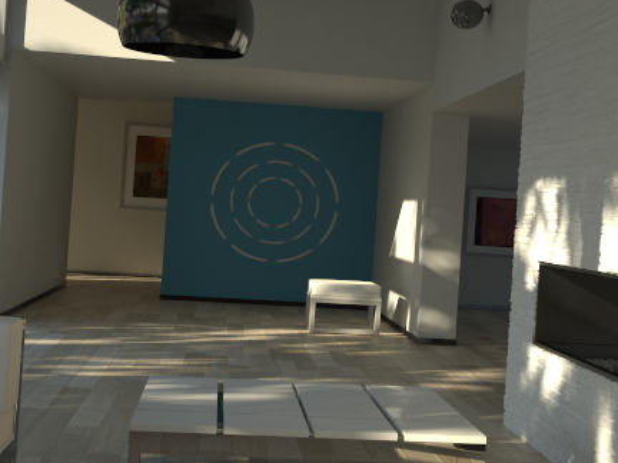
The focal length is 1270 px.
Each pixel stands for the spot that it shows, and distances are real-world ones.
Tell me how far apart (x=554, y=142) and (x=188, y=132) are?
8.33 meters

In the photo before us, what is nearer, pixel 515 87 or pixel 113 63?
pixel 515 87

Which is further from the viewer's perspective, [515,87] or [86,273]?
[86,273]

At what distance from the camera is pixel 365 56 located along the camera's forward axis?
10.5 m

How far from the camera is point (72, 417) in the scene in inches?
243

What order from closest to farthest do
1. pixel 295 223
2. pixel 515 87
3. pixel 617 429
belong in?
pixel 617 429 < pixel 515 87 < pixel 295 223

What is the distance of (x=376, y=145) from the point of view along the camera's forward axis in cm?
1400

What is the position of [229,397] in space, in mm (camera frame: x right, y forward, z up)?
(-306, 5004, -648)

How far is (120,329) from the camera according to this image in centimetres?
1045

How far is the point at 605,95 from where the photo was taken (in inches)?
202

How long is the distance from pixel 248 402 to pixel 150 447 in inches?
26.1

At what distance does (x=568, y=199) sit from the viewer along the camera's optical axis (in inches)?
221

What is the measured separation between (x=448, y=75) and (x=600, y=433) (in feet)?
17.5

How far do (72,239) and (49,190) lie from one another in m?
4.57

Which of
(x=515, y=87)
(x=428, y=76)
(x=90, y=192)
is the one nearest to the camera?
(x=515, y=87)

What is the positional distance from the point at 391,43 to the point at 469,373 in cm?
315

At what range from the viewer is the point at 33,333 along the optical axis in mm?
9772

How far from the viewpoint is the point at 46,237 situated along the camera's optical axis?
517 inches

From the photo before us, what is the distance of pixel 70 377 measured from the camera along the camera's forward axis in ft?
24.6

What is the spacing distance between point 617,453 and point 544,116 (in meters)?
2.00

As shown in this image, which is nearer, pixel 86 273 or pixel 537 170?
pixel 537 170

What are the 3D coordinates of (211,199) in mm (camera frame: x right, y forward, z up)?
(-1056, 13894, 352)

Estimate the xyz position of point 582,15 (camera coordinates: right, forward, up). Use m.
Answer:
(1.22, 5.56, 0.97)
